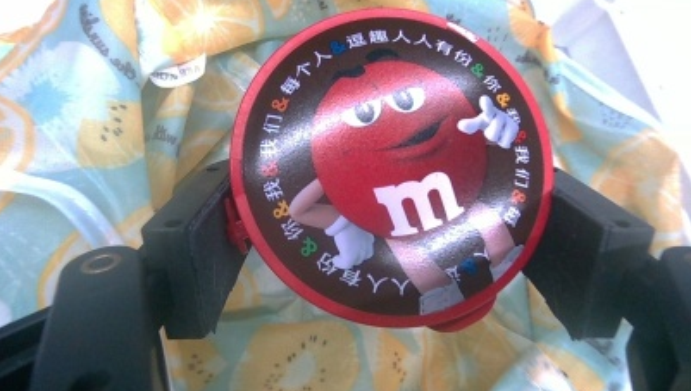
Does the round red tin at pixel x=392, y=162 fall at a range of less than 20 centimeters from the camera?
yep
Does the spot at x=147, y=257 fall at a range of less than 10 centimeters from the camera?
yep
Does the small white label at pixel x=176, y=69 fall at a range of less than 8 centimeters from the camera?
nope
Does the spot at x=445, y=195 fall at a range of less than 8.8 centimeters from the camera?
yep
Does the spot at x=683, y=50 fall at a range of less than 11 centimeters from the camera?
nope
